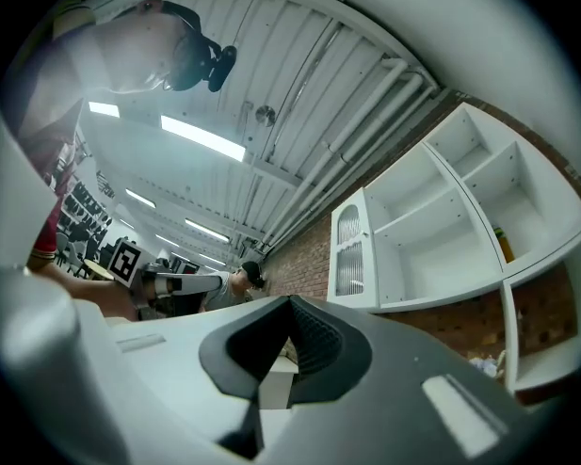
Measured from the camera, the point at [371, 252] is 55 centimetres away.
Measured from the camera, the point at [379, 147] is 106 centimetres away.
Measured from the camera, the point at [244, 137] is 155 centimetres away.
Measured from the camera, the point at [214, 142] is 129 centimetres away.
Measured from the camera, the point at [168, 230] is 460 centimetres away.
